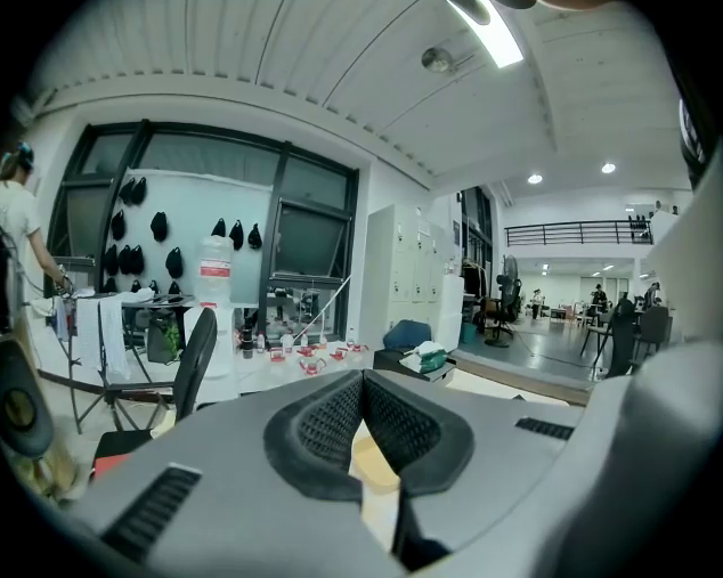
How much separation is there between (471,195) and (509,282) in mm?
3945

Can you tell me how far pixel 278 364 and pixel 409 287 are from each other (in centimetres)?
148.1

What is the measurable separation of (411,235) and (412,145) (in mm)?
1538

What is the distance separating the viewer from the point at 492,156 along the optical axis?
1849 mm

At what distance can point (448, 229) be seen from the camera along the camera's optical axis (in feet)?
10.762

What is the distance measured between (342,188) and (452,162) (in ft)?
6.056

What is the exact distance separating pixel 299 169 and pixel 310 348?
7.486 feet

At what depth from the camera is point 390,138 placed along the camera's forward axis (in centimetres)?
194.8

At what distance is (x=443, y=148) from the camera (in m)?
1.977

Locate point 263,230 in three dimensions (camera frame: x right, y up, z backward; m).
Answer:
(-1.099, 0.653, -1.741)

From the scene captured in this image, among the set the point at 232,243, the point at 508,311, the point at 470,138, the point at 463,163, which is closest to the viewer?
the point at 232,243

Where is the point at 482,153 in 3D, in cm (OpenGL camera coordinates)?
(181.4, 202.6, -184.5)

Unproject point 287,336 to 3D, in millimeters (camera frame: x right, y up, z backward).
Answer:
(-801, -525, -1769)

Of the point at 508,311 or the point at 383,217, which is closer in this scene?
the point at 383,217

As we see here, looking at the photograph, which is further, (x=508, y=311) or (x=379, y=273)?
(x=508, y=311)

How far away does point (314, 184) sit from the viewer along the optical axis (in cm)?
213.2

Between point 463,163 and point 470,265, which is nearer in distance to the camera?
point 463,163

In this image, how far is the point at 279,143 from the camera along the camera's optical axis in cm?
167.2

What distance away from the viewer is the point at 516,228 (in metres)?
5.573

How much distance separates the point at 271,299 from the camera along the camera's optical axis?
6.218ft

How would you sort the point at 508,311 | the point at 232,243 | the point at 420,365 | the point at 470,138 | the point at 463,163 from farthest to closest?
the point at 508,311
the point at 463,163
the point at 470,138
the point at 232,243
the point at 420,365

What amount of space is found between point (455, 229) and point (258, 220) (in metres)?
3.771

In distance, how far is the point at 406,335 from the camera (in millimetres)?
1529
